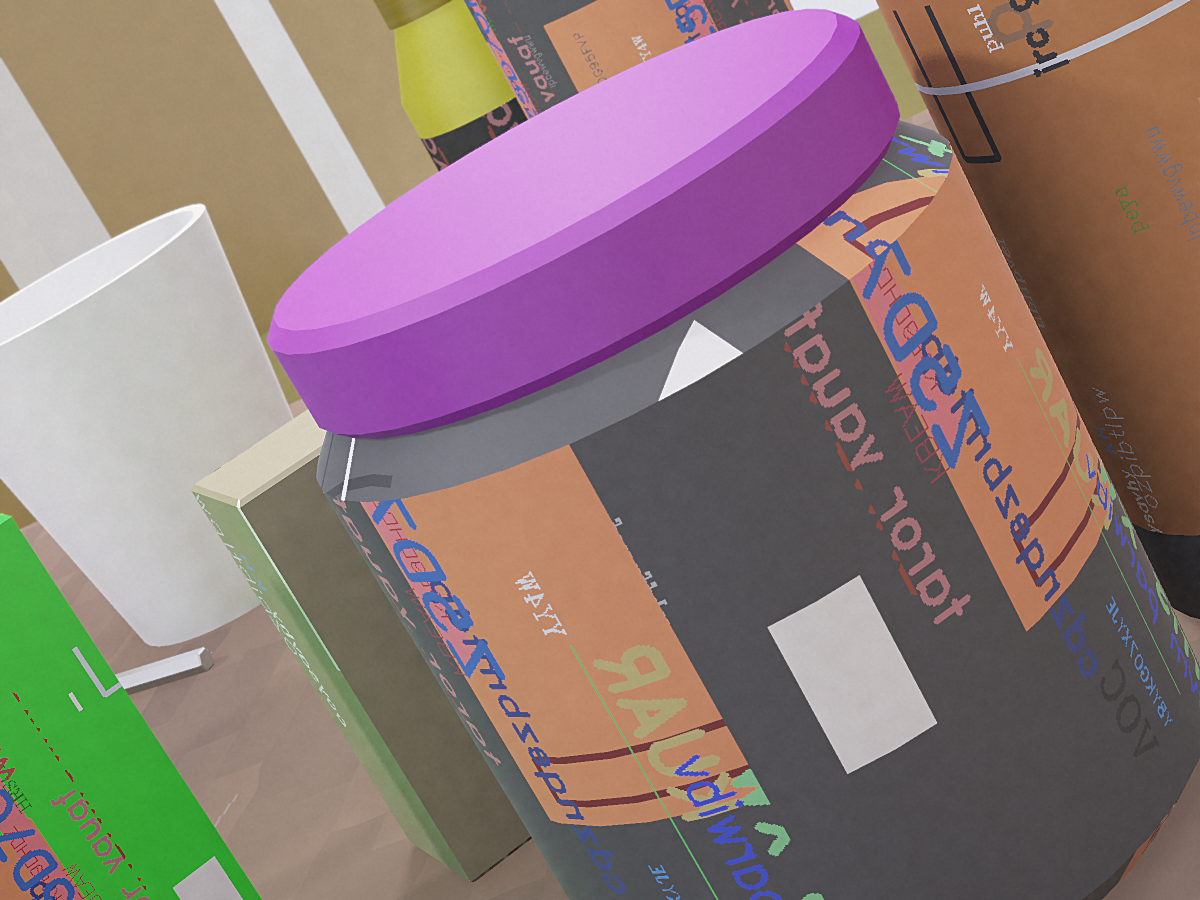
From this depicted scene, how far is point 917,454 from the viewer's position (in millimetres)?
248

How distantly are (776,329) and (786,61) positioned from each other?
3.7 centimetres

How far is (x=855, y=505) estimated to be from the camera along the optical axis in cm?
24.5

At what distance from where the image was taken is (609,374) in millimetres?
241

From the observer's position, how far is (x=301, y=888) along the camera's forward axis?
38.8cm

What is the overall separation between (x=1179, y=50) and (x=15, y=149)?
137.24 inches

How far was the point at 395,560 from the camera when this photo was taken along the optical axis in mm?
262

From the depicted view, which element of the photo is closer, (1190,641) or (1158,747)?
(1158,747)

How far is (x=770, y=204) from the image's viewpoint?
0.24 meters

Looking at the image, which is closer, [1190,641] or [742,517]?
[742,517]

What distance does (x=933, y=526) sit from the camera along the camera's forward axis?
249 millimetres

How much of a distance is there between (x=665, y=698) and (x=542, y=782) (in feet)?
0.08

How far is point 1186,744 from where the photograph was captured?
274 millimetres

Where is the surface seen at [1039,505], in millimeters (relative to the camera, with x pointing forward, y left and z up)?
(259, -51, -6)

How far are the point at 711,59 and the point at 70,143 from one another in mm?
4687

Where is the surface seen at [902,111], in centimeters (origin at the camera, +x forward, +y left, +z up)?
(399.8, -53.8, 60.3)

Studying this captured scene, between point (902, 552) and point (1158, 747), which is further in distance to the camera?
point (1158, 747)
